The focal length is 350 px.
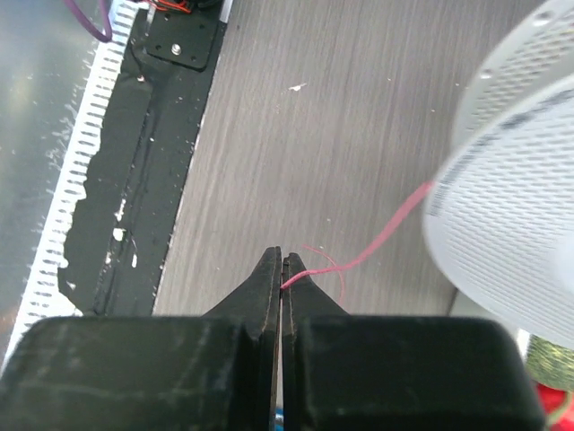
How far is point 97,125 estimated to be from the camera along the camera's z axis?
384 mm

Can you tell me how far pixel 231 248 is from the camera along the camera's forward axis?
40.6cm

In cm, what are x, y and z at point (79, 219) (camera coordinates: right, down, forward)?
(-22.5, 0.5, 37.5)

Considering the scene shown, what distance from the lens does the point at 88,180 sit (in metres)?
0.379

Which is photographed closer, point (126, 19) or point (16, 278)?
point (16, 278)

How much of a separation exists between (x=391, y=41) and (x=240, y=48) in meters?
0.201

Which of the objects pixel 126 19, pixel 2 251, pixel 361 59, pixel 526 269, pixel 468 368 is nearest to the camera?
pixel 468 368

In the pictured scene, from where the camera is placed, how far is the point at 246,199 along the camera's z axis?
1.356ft

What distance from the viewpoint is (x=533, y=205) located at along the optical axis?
0.134 meters

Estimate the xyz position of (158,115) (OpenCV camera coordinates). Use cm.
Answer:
(-14.8, -11.4, 39.9)

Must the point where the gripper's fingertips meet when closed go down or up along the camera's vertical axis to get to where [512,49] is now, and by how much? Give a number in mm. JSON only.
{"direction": "up", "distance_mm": 89}

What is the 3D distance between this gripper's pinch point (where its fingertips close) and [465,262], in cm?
9.9

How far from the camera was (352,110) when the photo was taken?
0.447m

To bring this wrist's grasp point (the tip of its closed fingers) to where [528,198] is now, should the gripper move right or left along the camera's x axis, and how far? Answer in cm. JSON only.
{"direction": "right", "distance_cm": 9.5}

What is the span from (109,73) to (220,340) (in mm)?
439

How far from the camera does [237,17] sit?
426 millimetres

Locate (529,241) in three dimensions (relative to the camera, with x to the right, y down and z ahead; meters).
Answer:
(0.104, 0.012, 0.149)

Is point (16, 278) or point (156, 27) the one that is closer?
point (16, 278)

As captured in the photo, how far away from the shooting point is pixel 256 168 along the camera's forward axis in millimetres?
418

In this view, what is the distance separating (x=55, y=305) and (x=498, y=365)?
0.433m

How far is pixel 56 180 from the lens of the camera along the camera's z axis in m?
0.373

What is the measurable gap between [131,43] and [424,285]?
458mm

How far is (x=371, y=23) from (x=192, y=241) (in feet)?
1.190

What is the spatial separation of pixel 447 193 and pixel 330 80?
335mm

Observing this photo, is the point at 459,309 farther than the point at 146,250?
Yes

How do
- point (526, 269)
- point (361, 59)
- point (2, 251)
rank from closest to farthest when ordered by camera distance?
point (526, 269), point (2, 251), point (361, 59)

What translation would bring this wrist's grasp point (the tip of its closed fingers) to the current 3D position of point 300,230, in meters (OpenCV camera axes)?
(0.018, 0.000, 0.274)
